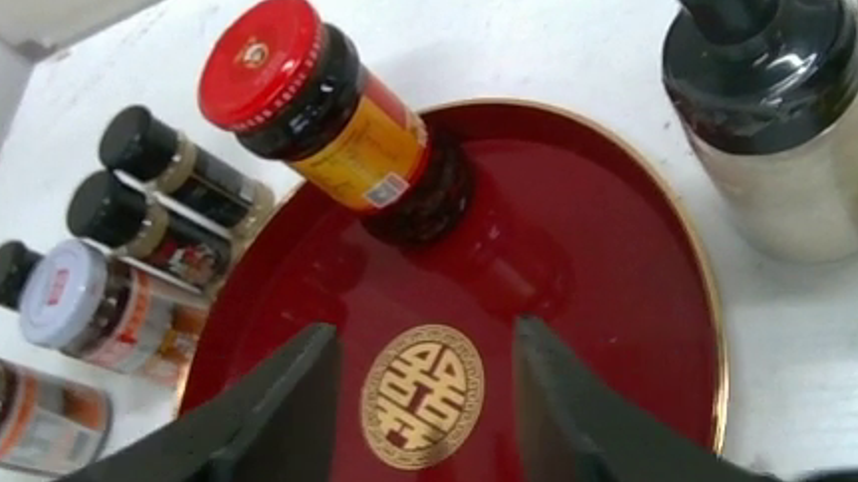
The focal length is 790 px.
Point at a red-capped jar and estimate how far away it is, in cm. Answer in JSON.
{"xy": [285, 82], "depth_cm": 31.2}
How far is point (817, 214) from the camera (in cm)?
27.0
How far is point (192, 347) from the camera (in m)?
0.463
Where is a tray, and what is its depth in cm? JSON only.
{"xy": [574, 236], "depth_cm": 36.6}
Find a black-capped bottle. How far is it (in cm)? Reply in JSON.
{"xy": [763, 52], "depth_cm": 22.2}
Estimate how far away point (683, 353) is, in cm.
31.3
